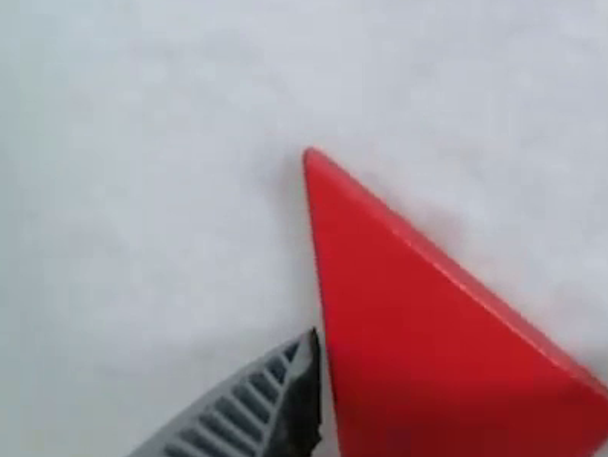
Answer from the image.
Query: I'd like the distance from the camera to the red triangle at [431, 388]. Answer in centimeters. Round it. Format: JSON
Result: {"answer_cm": 12}
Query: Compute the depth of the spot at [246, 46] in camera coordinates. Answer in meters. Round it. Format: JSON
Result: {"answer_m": 0.11}
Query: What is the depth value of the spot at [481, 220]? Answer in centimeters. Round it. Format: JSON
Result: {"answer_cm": 11}
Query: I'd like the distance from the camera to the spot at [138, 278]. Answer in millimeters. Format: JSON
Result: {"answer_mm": 127}
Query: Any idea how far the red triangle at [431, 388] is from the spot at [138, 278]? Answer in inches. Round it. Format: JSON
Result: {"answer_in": 2}
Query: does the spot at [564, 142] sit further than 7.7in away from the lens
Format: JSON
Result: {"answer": false}
